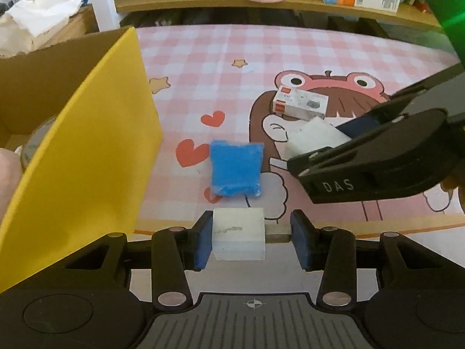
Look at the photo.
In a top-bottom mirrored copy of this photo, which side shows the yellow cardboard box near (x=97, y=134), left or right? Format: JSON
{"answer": "left"}
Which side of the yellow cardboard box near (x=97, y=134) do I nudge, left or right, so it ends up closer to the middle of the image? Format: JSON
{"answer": "left"}
